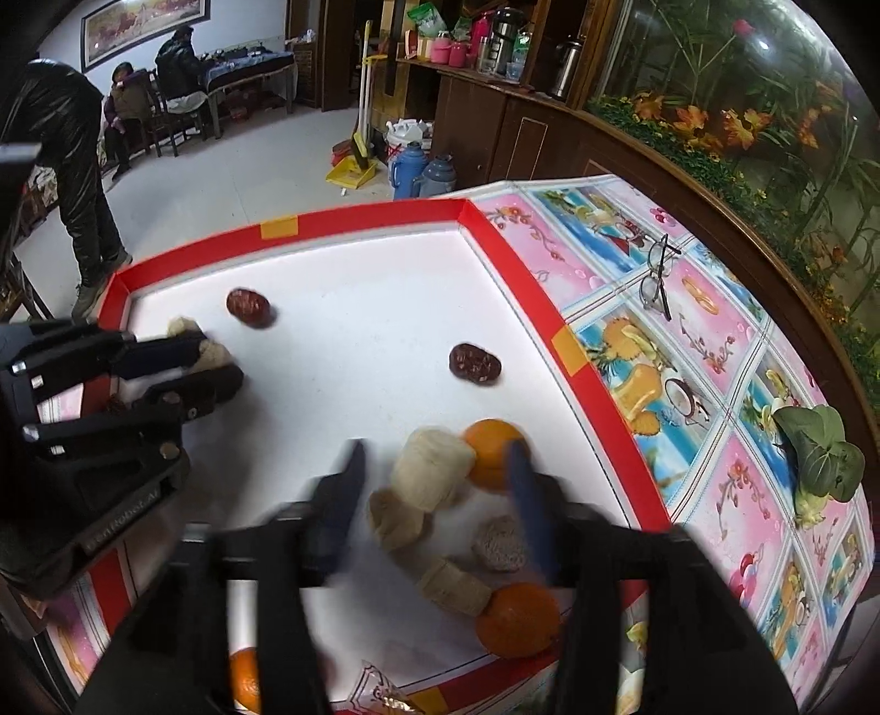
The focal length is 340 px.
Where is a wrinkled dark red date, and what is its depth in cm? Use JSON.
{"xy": [472, 363], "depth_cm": 15.9}
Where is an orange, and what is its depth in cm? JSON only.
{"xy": [517, 624], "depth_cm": 8.9}
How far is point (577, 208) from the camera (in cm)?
30.3
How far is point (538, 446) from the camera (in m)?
0.157
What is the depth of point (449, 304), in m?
0.195
